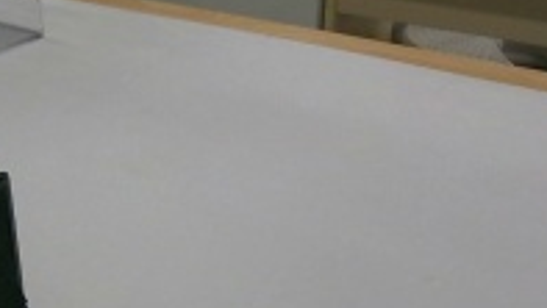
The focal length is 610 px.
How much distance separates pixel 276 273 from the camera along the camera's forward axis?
0.794 ft

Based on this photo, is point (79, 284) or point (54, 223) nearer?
point (79, 284)

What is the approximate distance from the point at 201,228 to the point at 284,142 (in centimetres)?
8.8

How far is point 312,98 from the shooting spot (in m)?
0.387

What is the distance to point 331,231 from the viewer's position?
266 millimetres

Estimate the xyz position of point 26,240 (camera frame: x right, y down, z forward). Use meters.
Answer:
(-0.106, 0.037, 0.253)

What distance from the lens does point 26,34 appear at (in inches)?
18.18

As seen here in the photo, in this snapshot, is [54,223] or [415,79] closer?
[54,223]

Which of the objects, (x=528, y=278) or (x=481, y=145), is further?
(x=481, y=145)

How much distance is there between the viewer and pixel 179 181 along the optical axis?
29.8cm

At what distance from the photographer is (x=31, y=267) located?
0.239m

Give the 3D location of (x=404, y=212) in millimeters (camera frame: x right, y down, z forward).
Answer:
(60, 27, 282)

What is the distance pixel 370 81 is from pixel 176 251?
0.698 feet

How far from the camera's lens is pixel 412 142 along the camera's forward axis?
339 millimetres

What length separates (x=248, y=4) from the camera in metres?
1.671

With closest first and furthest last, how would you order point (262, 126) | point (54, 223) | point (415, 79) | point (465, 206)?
point (54, 223) < point (465, 206) < point (262, 126) < point (415, 79)

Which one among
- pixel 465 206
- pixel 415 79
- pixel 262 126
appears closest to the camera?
pixel 465 206

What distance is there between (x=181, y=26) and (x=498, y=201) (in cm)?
31.5

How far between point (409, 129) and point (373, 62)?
0.106m

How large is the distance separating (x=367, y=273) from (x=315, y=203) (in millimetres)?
52

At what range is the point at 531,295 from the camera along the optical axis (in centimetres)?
23.6

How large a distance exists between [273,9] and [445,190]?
4.617ft

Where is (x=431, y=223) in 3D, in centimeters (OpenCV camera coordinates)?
(7.0, 3.1, 27.4)
